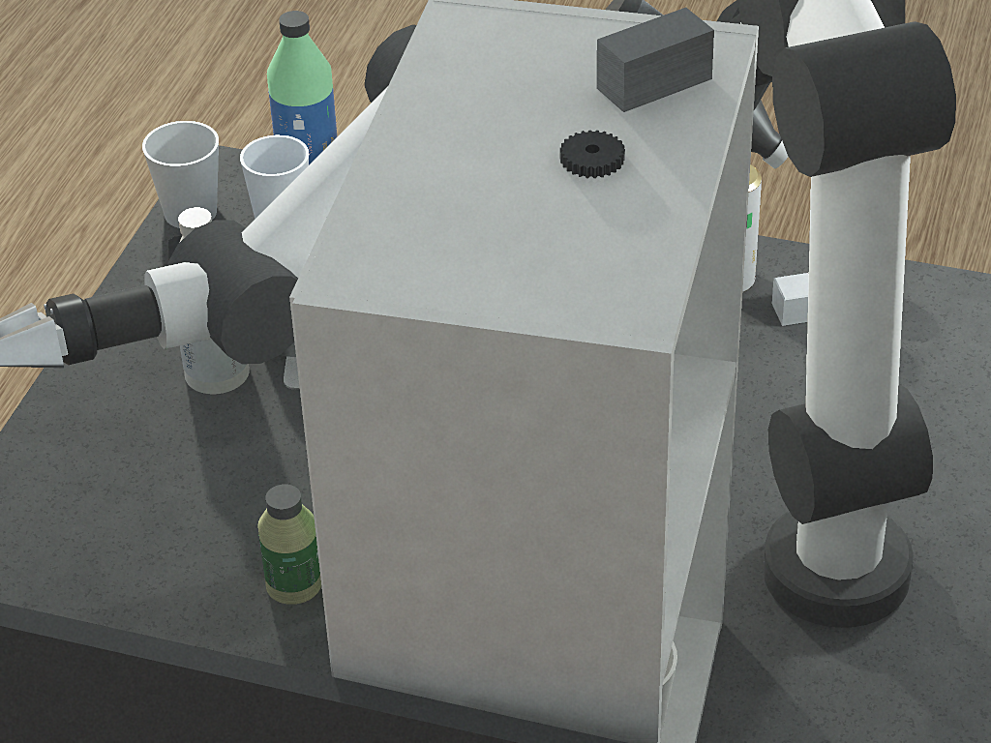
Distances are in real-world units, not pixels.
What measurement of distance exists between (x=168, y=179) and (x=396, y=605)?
93.8cm

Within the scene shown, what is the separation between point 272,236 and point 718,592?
0.477 metres

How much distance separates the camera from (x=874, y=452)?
184.6cm

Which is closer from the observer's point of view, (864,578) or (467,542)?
(467,542)

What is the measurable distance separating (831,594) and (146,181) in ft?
6.175

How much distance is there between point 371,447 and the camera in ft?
4.629

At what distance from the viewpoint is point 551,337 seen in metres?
1.317

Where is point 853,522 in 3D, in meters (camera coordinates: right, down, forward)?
(0.297, 0.126, 1.895)

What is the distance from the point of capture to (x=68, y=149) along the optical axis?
11.863ft

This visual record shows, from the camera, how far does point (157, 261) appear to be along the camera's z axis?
2.344 metres

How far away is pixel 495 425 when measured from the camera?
4.505 feet

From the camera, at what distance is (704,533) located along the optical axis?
6.145 ft

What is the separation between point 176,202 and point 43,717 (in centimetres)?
81.3

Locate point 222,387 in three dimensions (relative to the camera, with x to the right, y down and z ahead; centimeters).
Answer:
(-26.2, 1.5, 218.5)

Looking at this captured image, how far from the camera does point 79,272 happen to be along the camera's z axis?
338.3 centimetres

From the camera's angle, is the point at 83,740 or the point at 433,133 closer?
the point at 433,133

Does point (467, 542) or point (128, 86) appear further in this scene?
point (128, 86)
